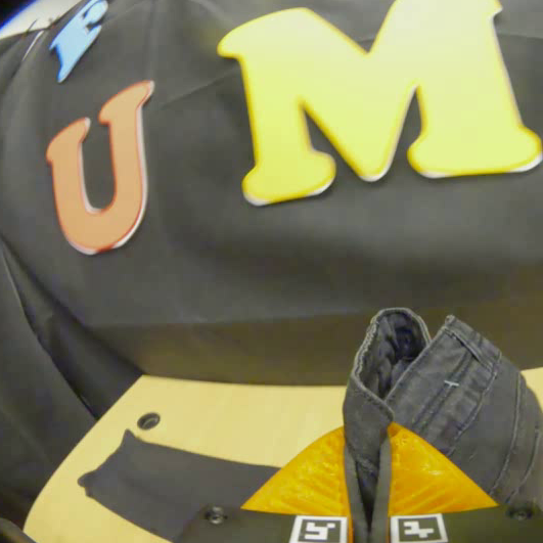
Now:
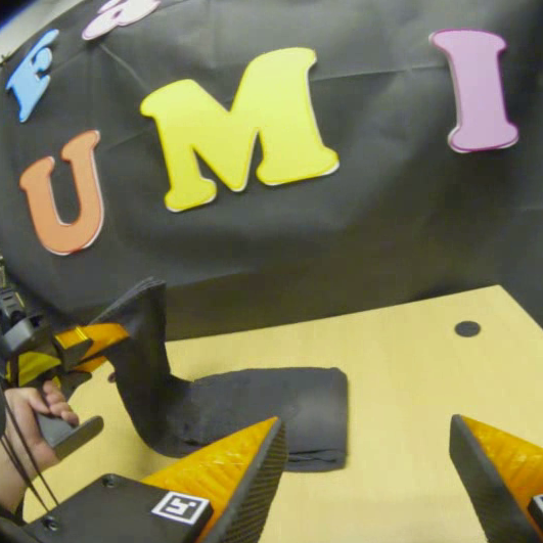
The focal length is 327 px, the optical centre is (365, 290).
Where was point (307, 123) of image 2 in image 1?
[497, 87]
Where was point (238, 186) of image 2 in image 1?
[374, 172]
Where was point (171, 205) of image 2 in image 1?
[253, 192]
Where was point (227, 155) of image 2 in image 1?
[360, 121]
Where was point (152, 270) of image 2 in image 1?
[215, 291]
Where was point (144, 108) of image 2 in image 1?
[224, 46]
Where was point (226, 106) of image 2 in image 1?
[363, 46]
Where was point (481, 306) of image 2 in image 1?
out of view
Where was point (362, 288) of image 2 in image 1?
[530, 345]
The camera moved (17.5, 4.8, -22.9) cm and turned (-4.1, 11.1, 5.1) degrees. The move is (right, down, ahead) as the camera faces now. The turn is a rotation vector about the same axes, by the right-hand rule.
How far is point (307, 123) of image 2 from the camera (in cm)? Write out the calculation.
In image 1: (497, 87)
Lens distortion: too large to triangulate
Depth ≈ 52.1 cm
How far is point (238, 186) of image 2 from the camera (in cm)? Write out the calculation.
In image 1: (374, 172)
Lens distortion: too large to triangulate
Depth ≈ 56.6 cm
